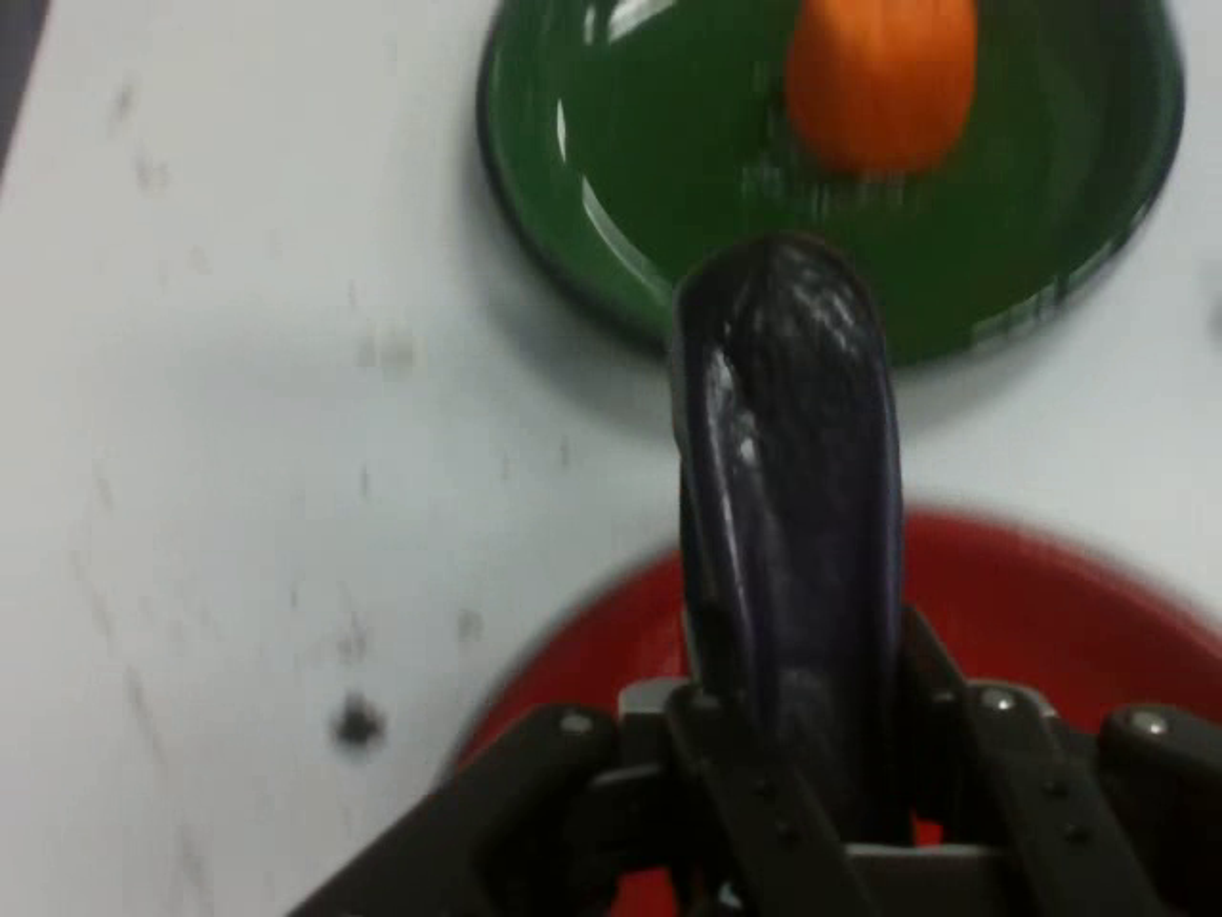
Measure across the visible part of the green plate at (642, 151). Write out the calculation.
Physical size ≈ 20.0 cm
Edge pixels: (493, 182), (1161, 182)
Size in pixels = 1161 - 493 = 668 px
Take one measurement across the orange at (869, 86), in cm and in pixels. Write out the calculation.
Physical size ≈ 5.9 cm
Edge pixels: (785, 86), (972, 86)
Size in pixels = 972 - 785 = 187 px
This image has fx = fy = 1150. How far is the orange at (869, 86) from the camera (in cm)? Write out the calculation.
Distance from the camera = focal length · physical size / size in pixels = 1150 · 5.9 / 187 = 36.3 cm
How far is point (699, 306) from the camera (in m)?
0.17
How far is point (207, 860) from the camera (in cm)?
32.4
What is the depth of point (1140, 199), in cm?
34.2
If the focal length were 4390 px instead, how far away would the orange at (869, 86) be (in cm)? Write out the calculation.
Distance from the camera = focal length · physical size / size in pixels = 4390 · 5.9 / 187 = 138.5 cm
